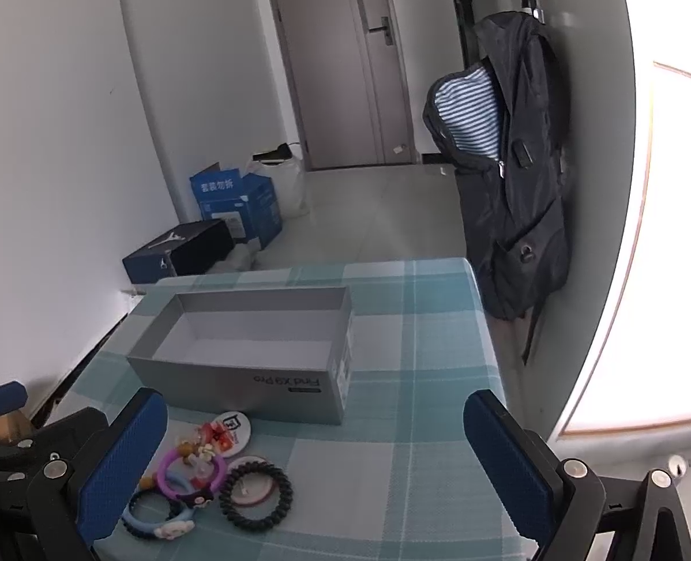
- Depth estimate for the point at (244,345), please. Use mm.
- approximately 348 millimeters
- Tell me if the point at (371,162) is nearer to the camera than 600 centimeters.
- yes
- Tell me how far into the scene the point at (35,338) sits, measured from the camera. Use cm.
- approximately 74.9 centimeters
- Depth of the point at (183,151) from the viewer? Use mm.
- approximately 1419 millimeters
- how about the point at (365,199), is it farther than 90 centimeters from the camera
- yes
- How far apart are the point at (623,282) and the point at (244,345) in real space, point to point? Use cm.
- approximately 43.4 centimeters
